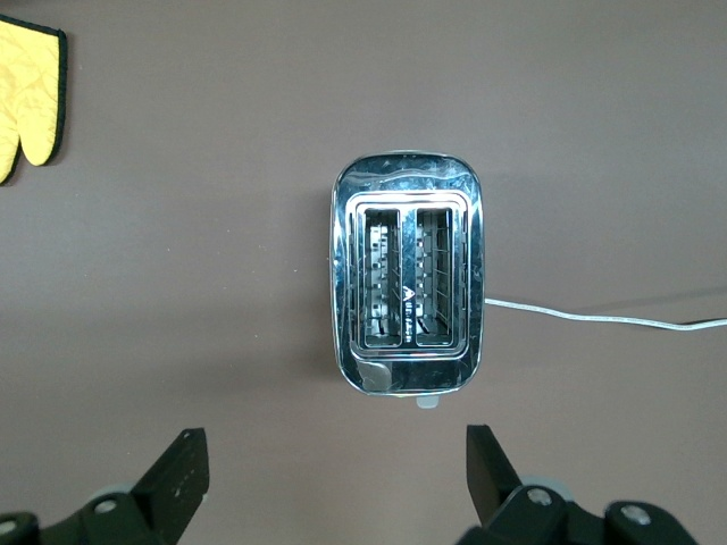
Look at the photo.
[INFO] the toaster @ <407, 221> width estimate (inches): 6.2
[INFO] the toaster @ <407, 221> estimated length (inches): 9.8
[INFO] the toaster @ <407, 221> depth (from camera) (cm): 44.0
